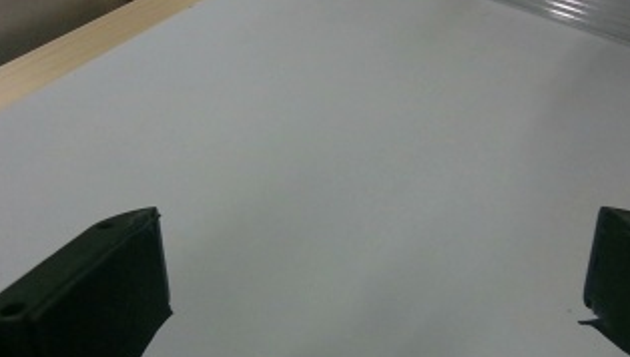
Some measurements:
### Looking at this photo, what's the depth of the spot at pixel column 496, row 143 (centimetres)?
~25.1 centimetres

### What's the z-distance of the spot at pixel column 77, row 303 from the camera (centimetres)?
~6.5 centimetres

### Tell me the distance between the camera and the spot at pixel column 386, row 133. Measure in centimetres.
~26.5 centimetres

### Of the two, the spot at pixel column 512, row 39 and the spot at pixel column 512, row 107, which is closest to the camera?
the spot at pixel column 512, row 107

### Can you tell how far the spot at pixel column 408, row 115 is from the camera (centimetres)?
~27.3 centimetres

